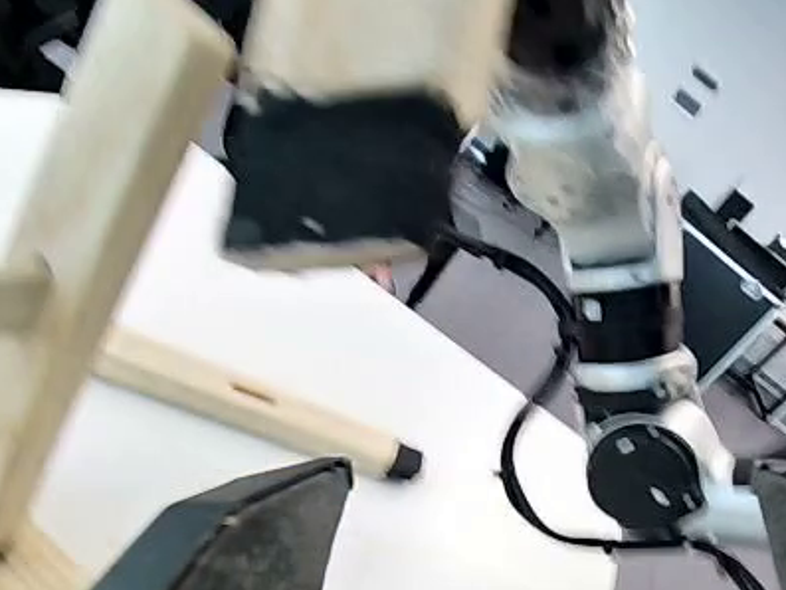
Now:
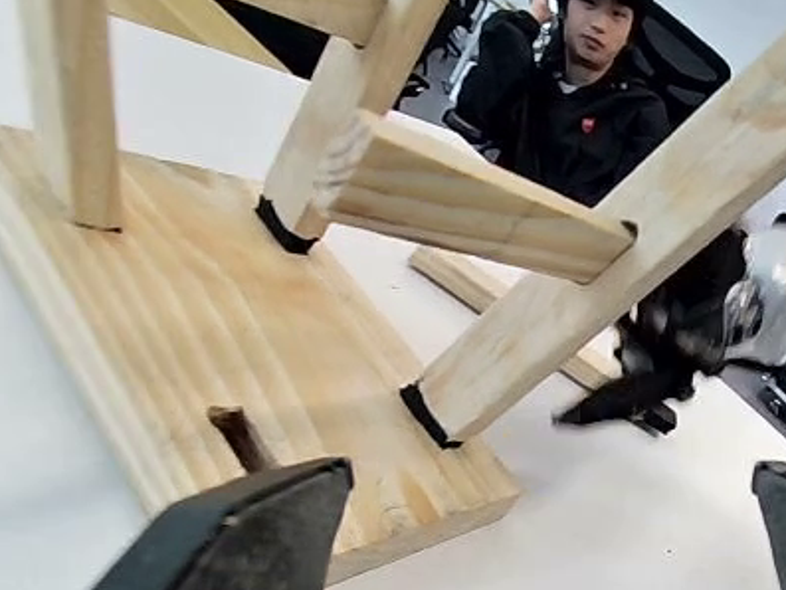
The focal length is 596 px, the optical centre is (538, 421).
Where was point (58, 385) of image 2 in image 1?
out of view
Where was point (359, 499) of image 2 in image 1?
out of view
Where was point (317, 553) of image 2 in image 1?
on the gripper
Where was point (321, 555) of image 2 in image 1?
on the gripper
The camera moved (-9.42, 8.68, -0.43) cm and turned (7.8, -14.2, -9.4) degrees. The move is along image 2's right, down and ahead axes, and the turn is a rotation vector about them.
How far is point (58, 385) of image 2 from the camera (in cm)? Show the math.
Same point in image 1: out of view, so can't triangulate
Estimated depth ≈ 20.5 cm
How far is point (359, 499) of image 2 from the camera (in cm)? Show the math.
Same point in image 1: out of view, so can't triangulate
Estimated depth ≈ 22.2 cm
